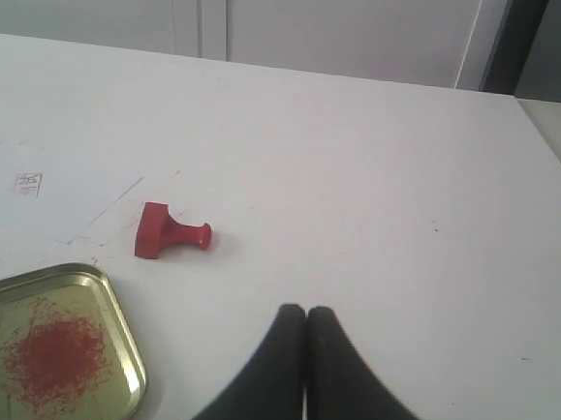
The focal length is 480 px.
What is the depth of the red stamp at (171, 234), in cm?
35.5
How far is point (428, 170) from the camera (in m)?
0.501
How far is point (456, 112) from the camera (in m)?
0.627
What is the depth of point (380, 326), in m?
0.329
